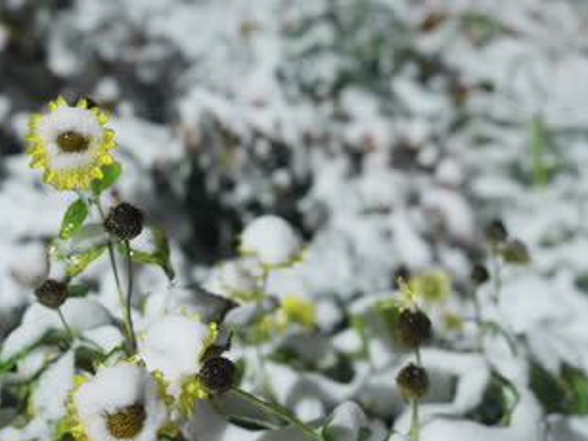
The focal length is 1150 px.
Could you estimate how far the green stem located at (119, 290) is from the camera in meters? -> 0.725 metres
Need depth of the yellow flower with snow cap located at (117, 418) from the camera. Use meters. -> 0.636 metres
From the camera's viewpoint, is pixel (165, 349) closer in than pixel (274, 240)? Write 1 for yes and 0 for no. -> 1
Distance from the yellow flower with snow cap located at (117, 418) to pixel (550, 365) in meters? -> 0.423 metres
